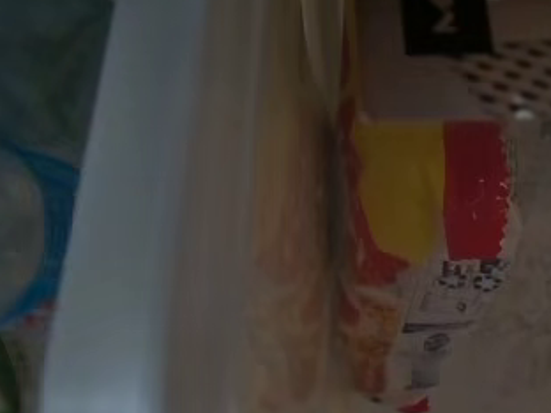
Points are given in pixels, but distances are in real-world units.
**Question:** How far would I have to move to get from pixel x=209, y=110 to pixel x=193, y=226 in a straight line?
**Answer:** Straight line: 0.3 in.

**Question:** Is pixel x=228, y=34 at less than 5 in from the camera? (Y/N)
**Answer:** Y

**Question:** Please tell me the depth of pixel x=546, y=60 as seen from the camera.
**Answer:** 2.2 in.

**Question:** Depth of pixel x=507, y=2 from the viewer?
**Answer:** That's 2.3 in.

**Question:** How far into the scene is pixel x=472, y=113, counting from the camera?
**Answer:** Approximately 2.2 in.

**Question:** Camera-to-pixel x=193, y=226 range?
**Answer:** About 1.9 in.

